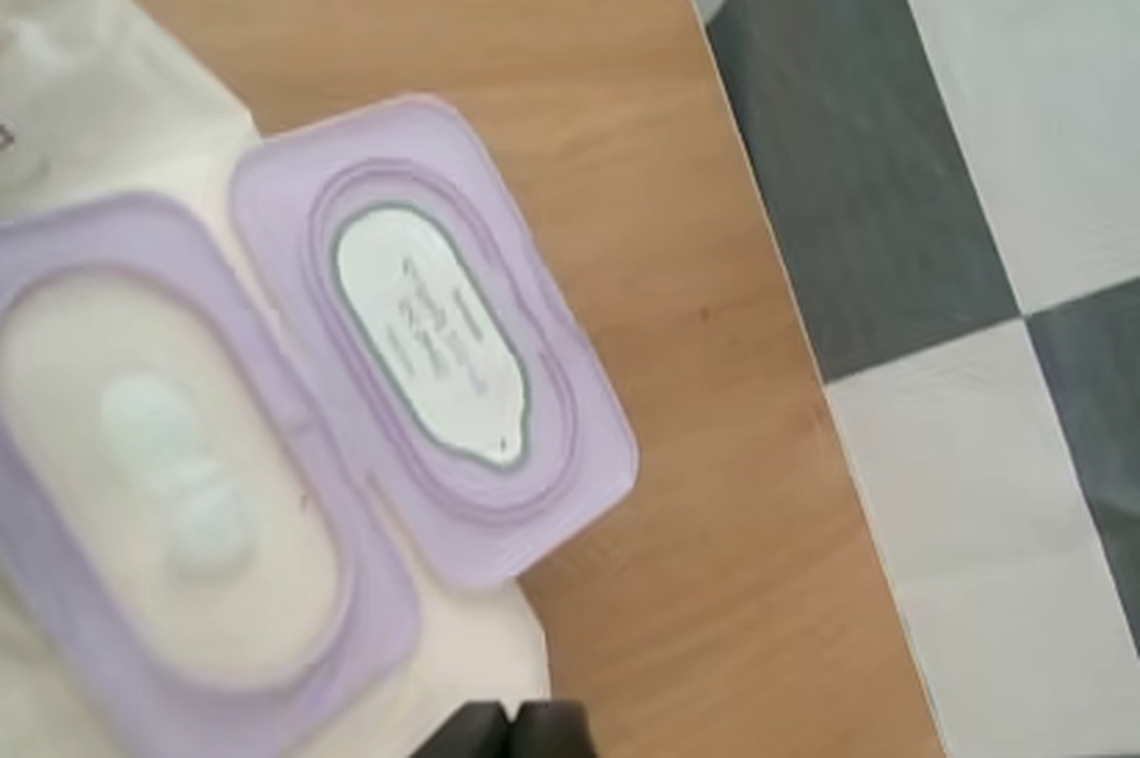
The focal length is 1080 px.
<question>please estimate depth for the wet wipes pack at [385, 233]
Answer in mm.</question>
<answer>247 millimetres</answer>
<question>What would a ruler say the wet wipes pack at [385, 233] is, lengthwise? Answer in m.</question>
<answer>0.110 metres</answer>
